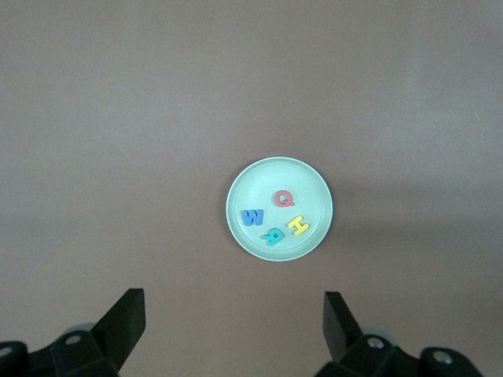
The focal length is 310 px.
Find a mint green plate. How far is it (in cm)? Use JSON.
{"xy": [254, 190], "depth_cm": 59.1}
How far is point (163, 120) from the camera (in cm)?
58.1
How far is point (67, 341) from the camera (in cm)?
10.4
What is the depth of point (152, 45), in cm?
56.4
